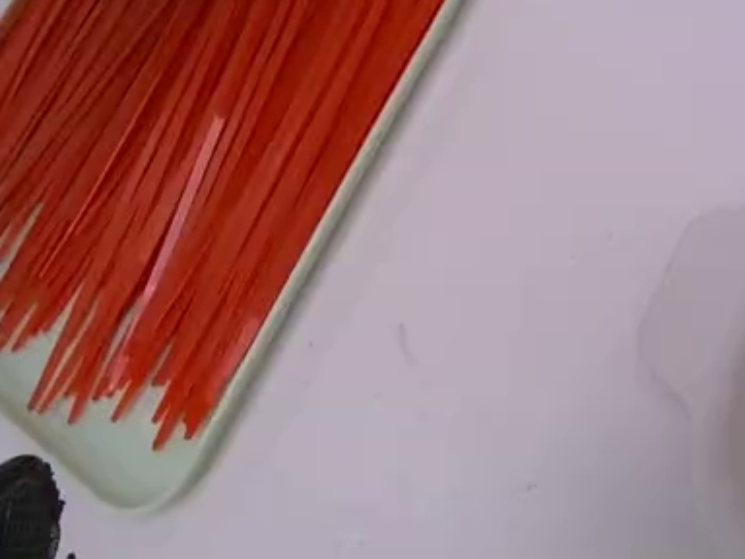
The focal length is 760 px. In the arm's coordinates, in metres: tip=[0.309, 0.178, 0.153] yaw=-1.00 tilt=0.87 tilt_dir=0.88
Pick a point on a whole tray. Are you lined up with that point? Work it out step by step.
Whole tray: at (165, 478)
Going straight down, the gripper lands at: (613, 498)
Gap right in the picture ≈ -0.182 m
Gap up in the picture ≈ 0.009 m
Picture right, in the arm's axes = (cos(yaw), sin(yaw)) = (cos(-1.00), sin(-1.00)) = (0.540, -0.841)
Picture up, in the arm's axes = (-sin(yaw), cos(yaw)) = (0.841, 0.540)
Move = gap right × picture right + gap up × picture up = -0.182 × (0.540, -0.841) + 0.009 × (0.841, 0.540) = (-0.091, 0.158) m
New position = tip + move = (0.309, 0.178) + (-0.091, 0.158) = (0.218, 0.336) m
Distance to move = √((-0.091)² + 0.158²) = 0.182 m
Lined up (within 0.02 m)? 0.182 ≥ 0.02, so no
